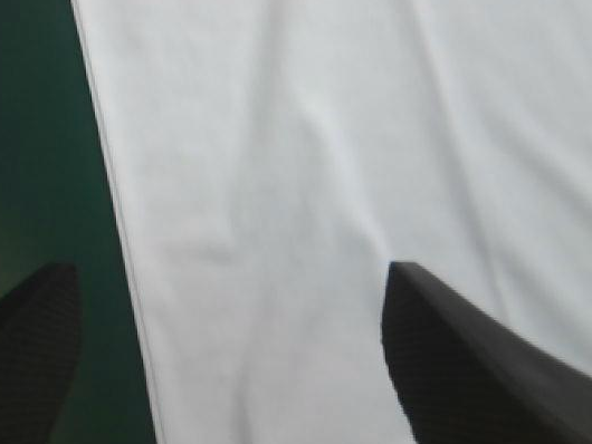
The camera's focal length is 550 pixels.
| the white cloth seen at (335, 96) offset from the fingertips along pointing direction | 149 millimeters |
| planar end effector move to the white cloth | 49 millimeters right, 7 millimeters up |
